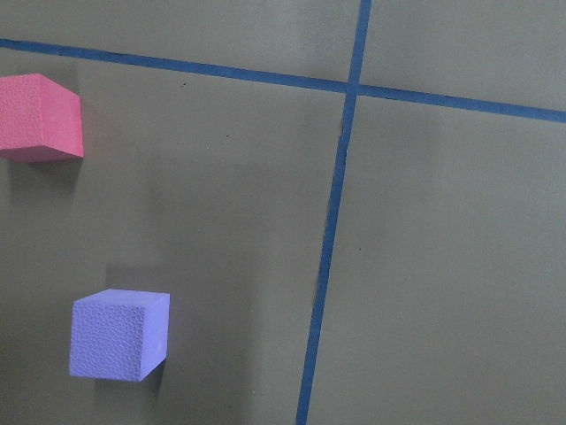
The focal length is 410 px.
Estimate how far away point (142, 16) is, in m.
0.394
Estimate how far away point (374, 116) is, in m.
0.380
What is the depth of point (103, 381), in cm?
39.2
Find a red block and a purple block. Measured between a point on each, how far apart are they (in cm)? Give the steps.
Red block: at (37, 117), depth: about 34.0 cm
Purple block: at (118, 335), depth: about 32.9 cm
Difference in the image plane: about 19.2 cm
Depth difference = 34.0 - 32.9 = 1.1 cm
Distance = sqrt(difference in the image plane^2 + depth difference^2) = sqrt(19.2^2 + 1.1^2) = 19.2 cm
